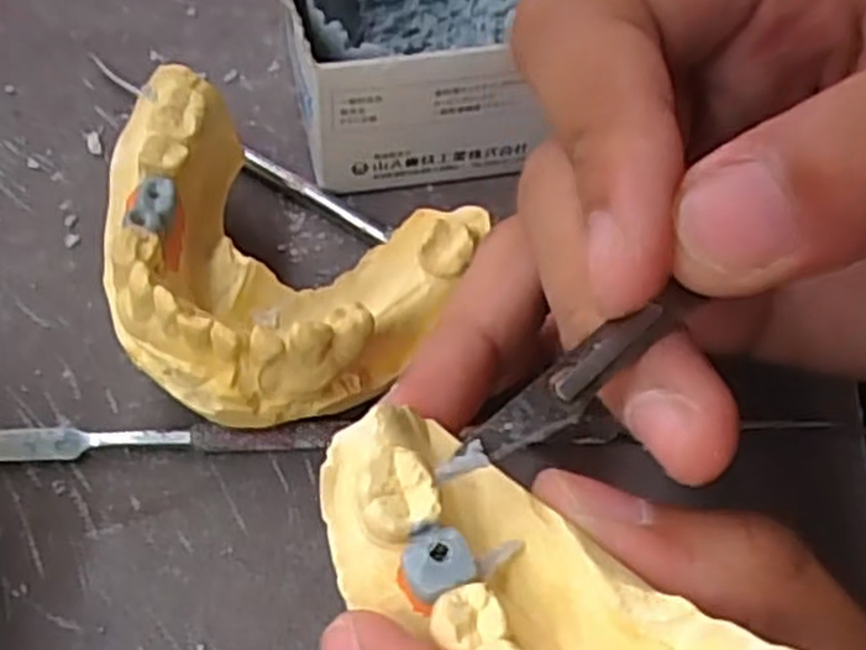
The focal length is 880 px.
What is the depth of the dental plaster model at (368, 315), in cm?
16.4
